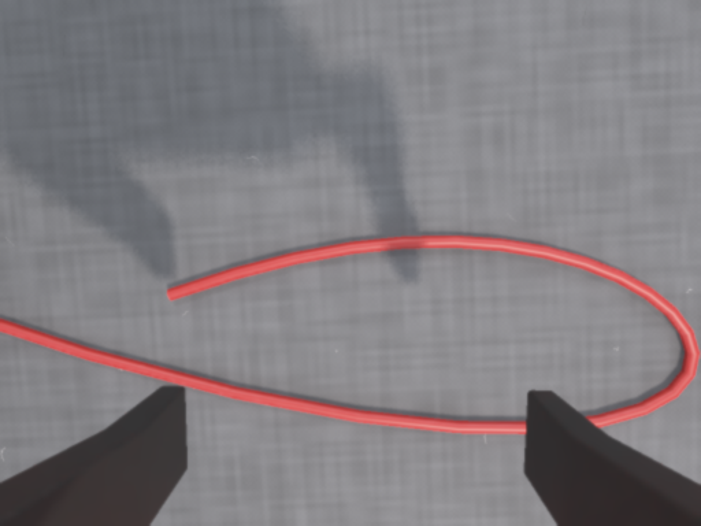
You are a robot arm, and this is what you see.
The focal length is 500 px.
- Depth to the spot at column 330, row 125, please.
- Roughly 188 millimetres
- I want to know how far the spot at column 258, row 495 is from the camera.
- Roughly 200 millimetres
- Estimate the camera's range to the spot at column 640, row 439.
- Roughly 195 millimetres
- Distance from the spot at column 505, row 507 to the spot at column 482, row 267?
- Roughly 97 millimetres
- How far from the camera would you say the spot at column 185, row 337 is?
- Roughly 195 millimetres
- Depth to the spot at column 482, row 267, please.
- Roughly 191 millimetres
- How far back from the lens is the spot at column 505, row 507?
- Roughly 198 millimetres
